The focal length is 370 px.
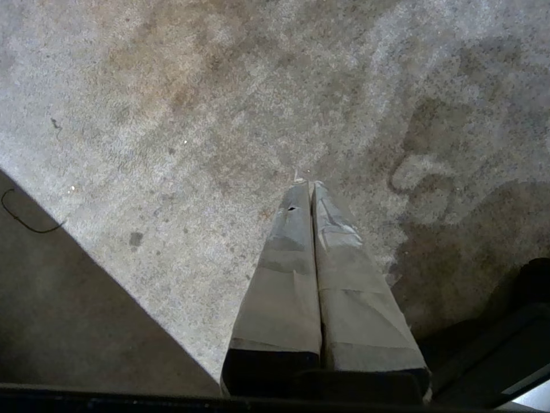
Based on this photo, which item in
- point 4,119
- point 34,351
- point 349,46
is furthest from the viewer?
point 34,351

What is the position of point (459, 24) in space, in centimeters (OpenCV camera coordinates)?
(22.8, -22.6, 46.0)

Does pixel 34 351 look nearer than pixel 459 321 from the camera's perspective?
No

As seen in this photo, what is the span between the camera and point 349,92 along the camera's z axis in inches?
18.94

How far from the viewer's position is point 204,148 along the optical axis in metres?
0.504

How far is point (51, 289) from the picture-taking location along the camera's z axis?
55.5cm

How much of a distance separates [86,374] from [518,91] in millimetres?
742

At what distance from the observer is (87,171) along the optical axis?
51.9 cm

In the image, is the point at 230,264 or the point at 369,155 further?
the point at 230,264

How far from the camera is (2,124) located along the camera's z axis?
51.5cm

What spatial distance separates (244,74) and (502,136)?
0.344 metres

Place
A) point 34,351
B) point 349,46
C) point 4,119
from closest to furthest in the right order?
1. point 349,46
2. point 4,119
3. point 34,351

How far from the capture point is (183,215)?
522mm

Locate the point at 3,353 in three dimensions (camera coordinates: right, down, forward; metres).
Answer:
(-0.432, 0.232, 0.579)

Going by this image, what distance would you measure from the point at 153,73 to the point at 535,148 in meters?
0.511

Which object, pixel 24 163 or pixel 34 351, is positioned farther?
pixel 34 351

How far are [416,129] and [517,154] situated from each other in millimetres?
135

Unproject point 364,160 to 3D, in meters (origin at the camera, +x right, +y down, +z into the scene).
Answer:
(0.118, -0.061, 0.495)

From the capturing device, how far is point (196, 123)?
1.635ft

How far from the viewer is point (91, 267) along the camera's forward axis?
1.788ft

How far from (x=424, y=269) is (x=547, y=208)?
18.1 cm

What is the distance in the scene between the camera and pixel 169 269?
53.9 cm

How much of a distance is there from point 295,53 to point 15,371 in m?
0.647
